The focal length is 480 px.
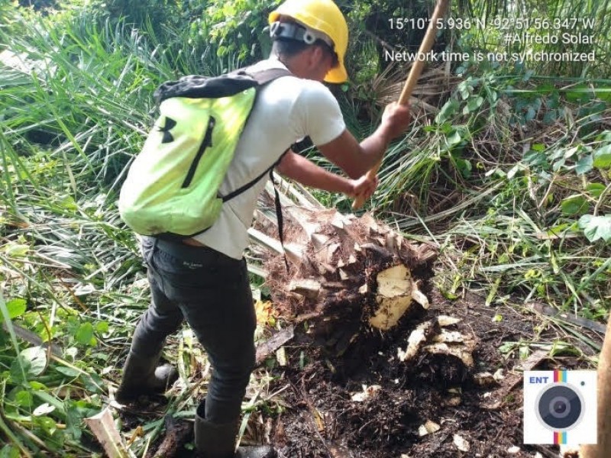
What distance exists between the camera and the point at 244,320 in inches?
73.0

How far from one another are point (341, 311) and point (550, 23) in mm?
2750

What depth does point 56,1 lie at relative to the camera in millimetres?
7203

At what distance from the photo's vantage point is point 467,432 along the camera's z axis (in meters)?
2.06

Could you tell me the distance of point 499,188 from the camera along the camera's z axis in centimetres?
340

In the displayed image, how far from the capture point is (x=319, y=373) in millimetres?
2498

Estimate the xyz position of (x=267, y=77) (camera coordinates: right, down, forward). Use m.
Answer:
(-0.13, -0.54, 1.70)

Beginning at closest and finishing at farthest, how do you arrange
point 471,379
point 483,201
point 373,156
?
1. point 373,156
2. point 471,379
3. point 483,201

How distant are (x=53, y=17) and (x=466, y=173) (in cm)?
518

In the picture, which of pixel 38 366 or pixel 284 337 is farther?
pixel 284 337

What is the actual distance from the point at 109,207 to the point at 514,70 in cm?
322

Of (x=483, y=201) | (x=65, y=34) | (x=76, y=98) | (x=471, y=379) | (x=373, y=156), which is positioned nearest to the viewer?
(x=373, y=156)

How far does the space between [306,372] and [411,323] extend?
60 centimetres

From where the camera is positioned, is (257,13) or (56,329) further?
(257,13)

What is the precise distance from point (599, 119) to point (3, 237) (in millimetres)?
3817

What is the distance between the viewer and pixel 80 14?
5.81 m

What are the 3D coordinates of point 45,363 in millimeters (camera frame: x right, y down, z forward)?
(-1137, 589, 2109)

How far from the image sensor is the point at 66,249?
330 centimetres

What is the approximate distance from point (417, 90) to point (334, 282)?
2.35 metres

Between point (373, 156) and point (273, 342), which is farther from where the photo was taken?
point (273, 342)

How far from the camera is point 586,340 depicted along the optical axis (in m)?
2.40

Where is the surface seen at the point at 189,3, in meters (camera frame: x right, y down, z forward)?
(-1.35, -2.62, 5.61)

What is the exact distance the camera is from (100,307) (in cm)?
292
